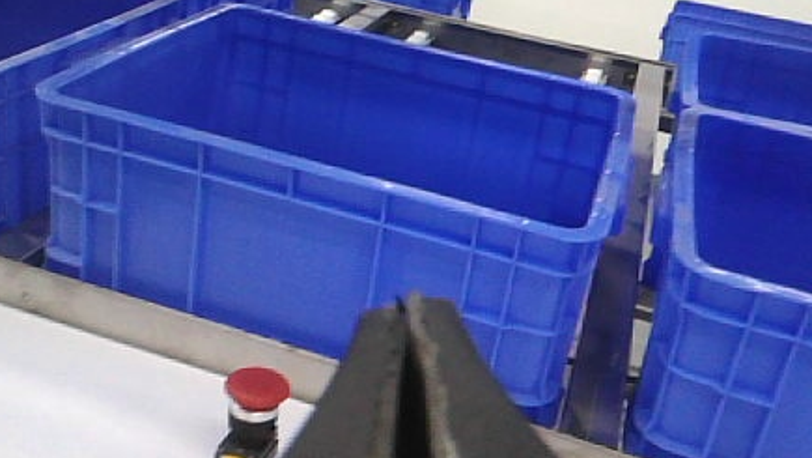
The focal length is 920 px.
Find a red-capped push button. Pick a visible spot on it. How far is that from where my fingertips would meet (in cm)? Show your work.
Where the fingertips would meet: at (413, 375), depth ≈ 11.7 cm
Red-capped push button: at (256, 387), depth ≈ 54.0 cm
Ahead = object depth − fingertip depth = 54.0 − 11.7 = 42.3 cm
Right of the fingertips ≈ -8.1 cm
Down from the fingertips ≈ 12.3 cm
Straight-line distance = √(ahead² + right² + down²) = √(42.3² + (-8.1)² + 12.3²) = 44.8 cm
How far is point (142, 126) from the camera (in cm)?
65.0
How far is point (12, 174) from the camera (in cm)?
76.4
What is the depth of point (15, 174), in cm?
76.9
